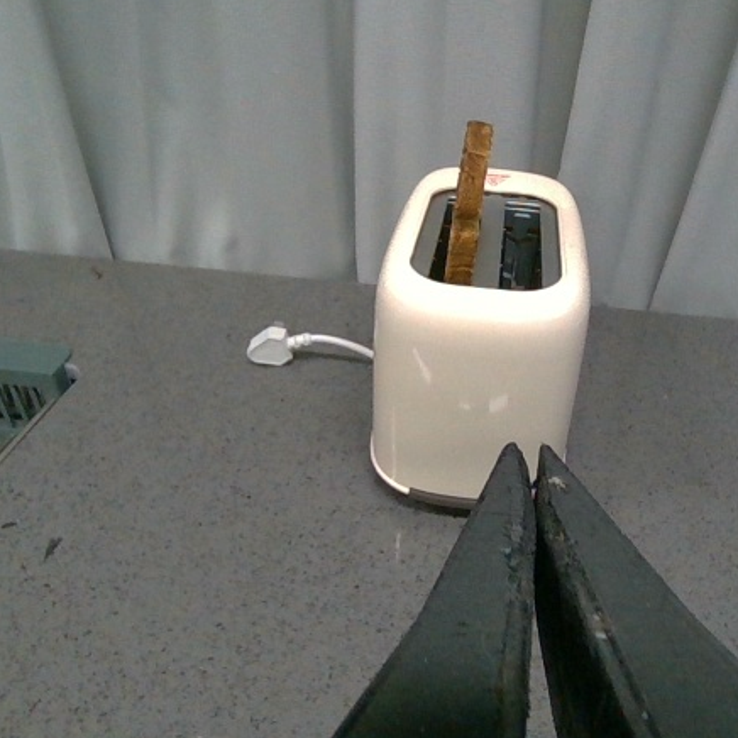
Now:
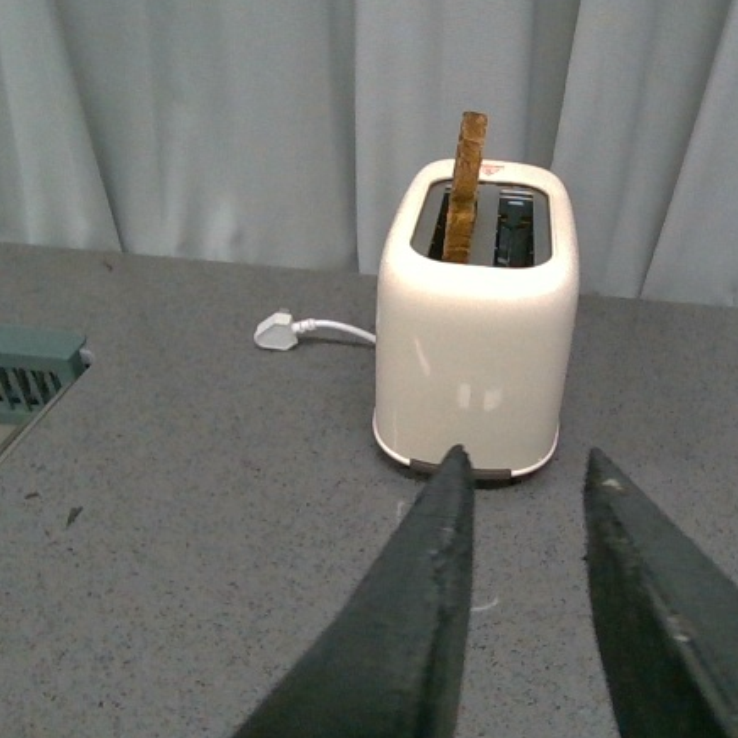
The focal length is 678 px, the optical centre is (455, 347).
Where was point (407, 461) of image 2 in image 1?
[405, 489]
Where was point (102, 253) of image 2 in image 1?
[91, 259]
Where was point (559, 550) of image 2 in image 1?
hidden
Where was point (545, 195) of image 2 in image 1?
[553, 207]
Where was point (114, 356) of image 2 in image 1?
[100, 371]
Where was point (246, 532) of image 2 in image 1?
[234, 566]
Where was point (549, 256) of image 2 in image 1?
[558, 276]
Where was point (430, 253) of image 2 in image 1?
[432, 270]
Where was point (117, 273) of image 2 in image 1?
[107, 281]
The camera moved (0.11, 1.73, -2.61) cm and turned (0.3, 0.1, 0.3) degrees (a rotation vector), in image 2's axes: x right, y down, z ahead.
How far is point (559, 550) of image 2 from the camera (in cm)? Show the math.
Match in image 1: hidden, so can't triangulate
Depth ≈ 43.7 cm
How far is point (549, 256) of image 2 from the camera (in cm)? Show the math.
Match in image 1: (558, 276)
Lens distortion: small
Without the rotation = (558, 276) rotated by (-0.3, -0.1, -0.3) degrees = (556, 279)
Shift in y = 279 - 256 = 23 px
Pixels from centre = 279 - 347 = -68 px
Depth = (focal length × move down - pixels from centre × move ahead) / shift = (678 × 1.73 - (-68) × (-2.61)) / 23 = (1172.94 - 177.48) / 23 = 995.46 / 23 = 43.3 cm
